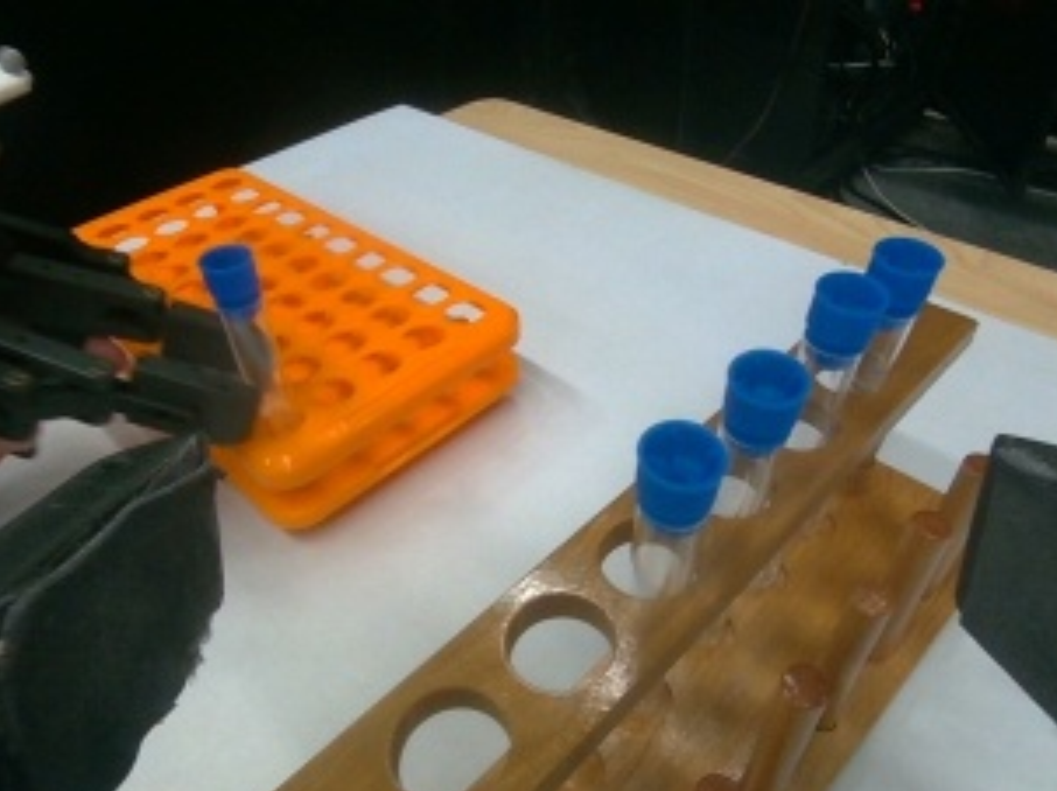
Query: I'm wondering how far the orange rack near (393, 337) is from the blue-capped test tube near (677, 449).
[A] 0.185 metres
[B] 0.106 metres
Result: [A] 0.185 metres
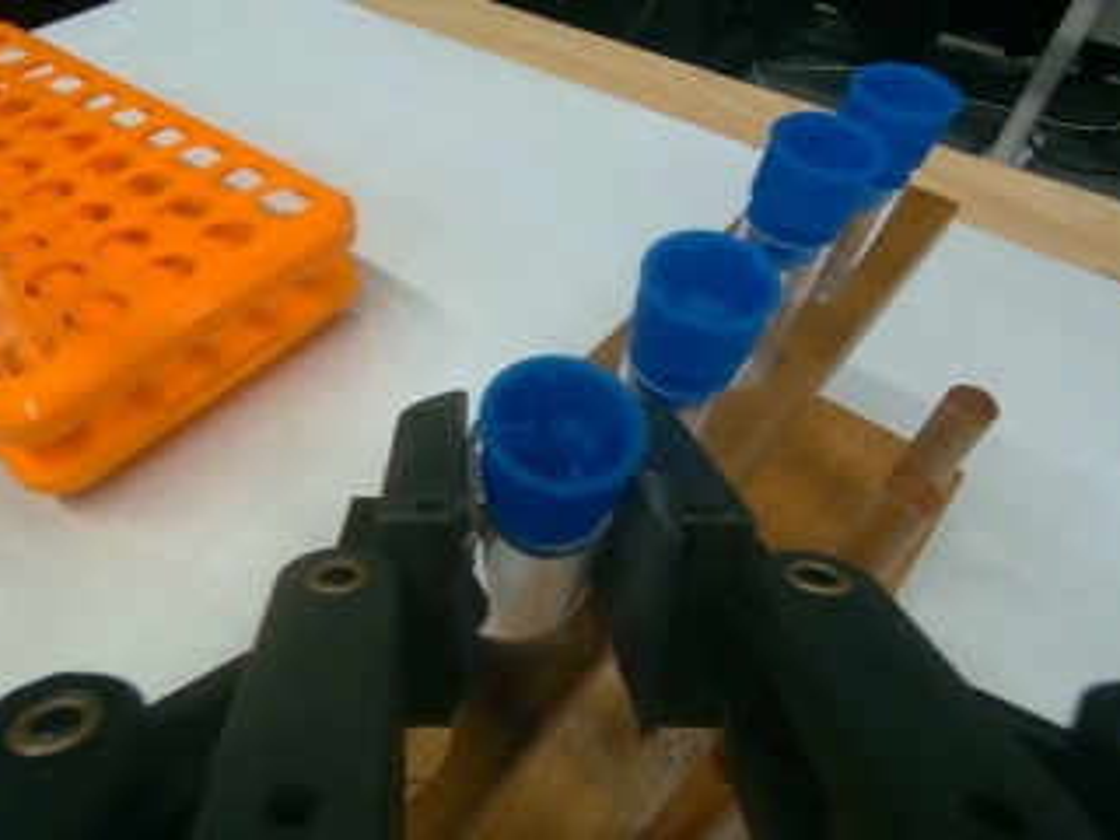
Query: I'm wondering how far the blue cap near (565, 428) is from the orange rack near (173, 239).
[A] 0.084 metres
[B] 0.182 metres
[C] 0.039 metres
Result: [B] 0.182 metres
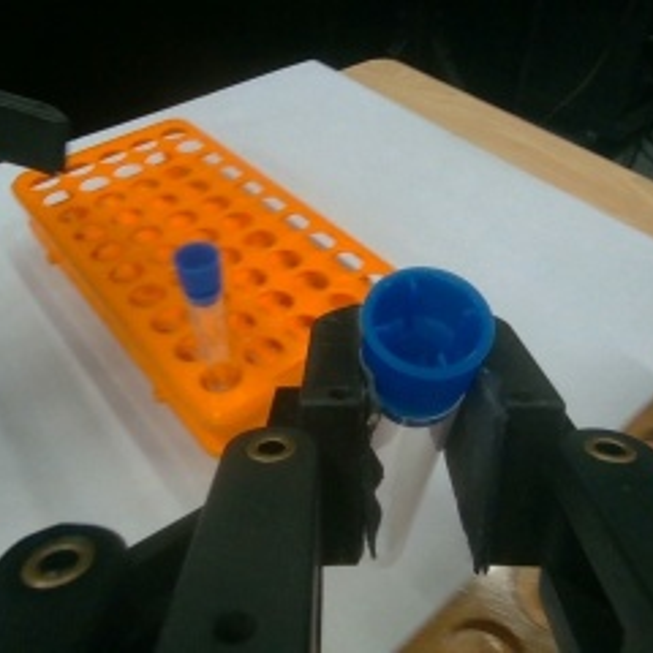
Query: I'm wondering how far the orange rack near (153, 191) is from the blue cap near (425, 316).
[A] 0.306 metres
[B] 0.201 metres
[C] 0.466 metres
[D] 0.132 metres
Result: [A] 0.306 metres
